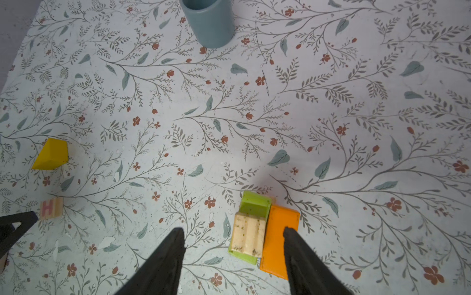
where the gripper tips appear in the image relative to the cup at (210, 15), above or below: below
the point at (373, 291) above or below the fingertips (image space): below
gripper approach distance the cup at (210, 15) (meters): 0.23
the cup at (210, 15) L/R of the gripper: left
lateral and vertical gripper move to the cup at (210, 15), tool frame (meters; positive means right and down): -0.03, -0.14
